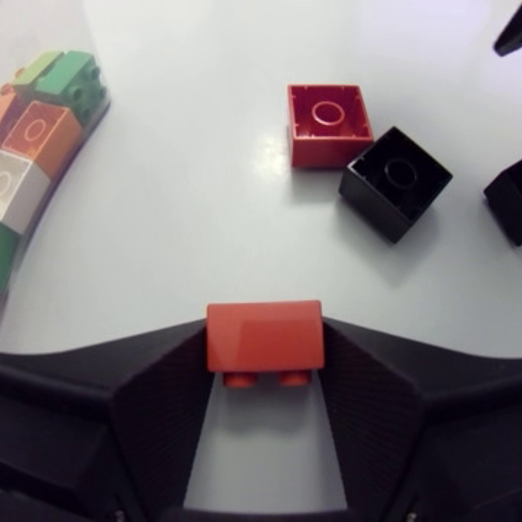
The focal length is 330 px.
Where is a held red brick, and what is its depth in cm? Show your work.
Position in the image: (263, 337)
Edge pixels: (205, 346), (324, 342)
Apparent size = sqrt((324 - 205)^2 + (346 - 342)^2) = 119 px
Real size ≈ 3.2 cm
Depth = focal length * real size / apparent size = 330 * 3.2 / 119 = 8.9 cm
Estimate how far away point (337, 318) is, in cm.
11.6
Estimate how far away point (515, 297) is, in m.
0.113
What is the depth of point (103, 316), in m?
0.119
